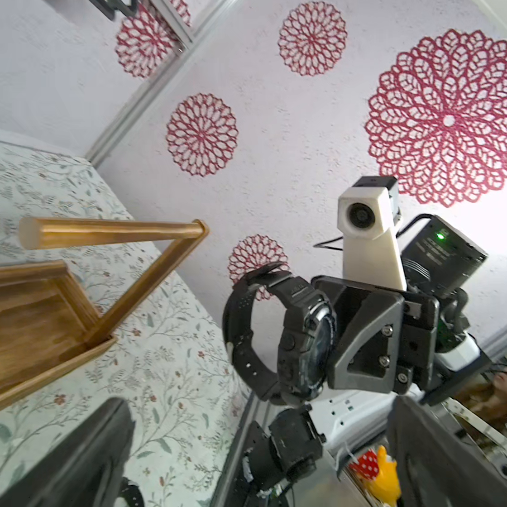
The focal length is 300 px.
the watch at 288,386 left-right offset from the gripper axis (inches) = right: 0.5
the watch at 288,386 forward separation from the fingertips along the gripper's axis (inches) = 2.0
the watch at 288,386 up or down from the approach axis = down
